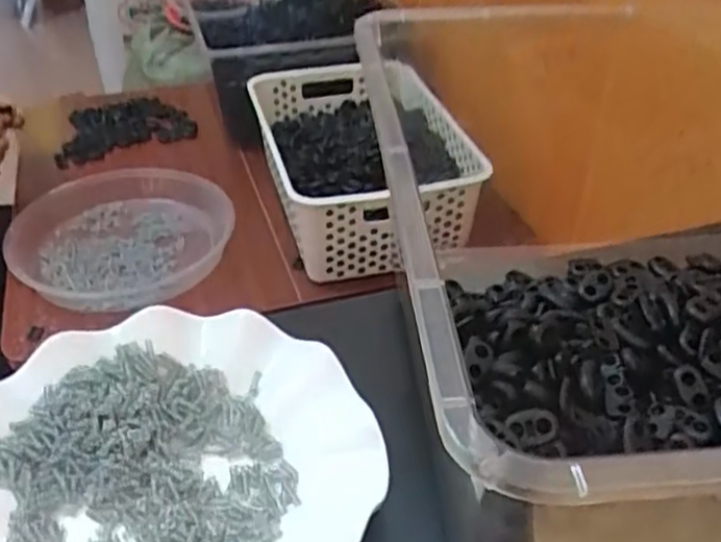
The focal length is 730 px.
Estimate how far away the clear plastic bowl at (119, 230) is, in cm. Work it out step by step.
Opposite edges: (5, 262), (235, 216)
Real span ~ 26.2 cm
Span in the image = sqrt((235 - 5)**2 + (262 - 216)**2) = 235 px
Distance = focal length * real span / span in the image = 730 * 26.2 / 235 = 81.4 cm
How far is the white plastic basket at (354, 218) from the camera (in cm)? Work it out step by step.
Opposite edges: (342, 65), (397, 271)
Real span ~ 24.6 cm
Span in the image = sqrt((397 - 342)**2 + (271 - 65)**2) = 213 px
Distance = focal length * real span / span in the image = 730 * 24.6 / 213 = 84.3 cm
